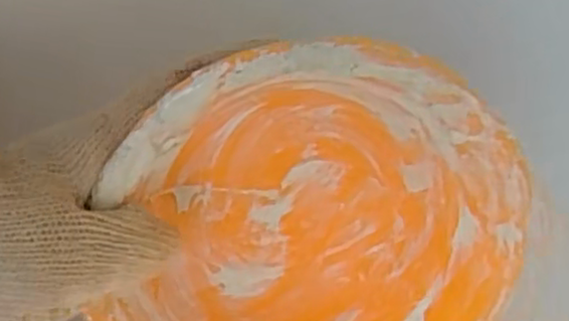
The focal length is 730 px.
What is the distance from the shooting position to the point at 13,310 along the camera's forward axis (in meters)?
0.22

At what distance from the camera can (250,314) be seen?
0.33m

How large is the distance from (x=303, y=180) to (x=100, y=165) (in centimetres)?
10.4

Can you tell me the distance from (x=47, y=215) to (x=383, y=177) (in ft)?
0.50

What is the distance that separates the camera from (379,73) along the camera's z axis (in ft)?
0.83

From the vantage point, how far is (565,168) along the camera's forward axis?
56.3 cm

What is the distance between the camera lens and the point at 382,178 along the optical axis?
32.3 cm

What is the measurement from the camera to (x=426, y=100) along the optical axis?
266 mm

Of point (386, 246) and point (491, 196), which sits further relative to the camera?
point (386, 246)

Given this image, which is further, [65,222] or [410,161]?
[410,161]

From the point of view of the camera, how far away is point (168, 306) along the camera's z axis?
11.94 inches

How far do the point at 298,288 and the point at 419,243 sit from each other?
0.195ft

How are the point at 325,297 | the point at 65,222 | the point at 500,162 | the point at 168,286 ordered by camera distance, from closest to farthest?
the point at 65,222, the point at 500,162, the point at 168,286, the point at 325,297

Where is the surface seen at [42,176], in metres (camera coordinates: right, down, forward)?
(-0.078, 0.005, 0.230)

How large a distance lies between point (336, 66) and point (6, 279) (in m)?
0.13

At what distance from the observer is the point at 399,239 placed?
1.074 feet

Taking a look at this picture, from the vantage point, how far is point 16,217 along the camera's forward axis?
22.1 cm

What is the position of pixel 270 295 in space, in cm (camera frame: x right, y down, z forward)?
(-0.6, 6.2, 33.7)

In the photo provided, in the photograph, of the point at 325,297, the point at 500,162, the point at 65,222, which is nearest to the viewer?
the point at 65,222

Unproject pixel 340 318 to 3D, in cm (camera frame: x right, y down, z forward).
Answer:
(2.5, 7.1, 33.3)

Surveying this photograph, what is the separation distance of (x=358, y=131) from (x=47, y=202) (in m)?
0.14

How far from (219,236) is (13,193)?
11.8 centimetres
